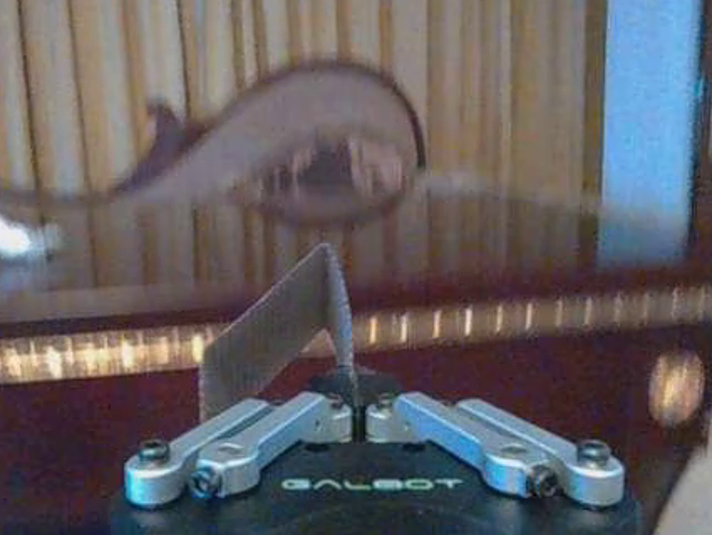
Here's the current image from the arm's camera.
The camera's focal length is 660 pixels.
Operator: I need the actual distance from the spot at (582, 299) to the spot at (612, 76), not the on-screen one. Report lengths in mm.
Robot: ~2099 millimetres
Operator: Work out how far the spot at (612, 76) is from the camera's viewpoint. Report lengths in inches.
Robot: ~90.5 inches
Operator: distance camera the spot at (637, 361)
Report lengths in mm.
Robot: ~484 millimetres
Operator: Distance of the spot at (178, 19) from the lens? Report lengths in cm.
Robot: ~230.5 centimetres
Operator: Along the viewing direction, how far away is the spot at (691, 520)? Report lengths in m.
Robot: ~1.515 metres
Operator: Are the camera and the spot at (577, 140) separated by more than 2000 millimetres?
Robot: yes
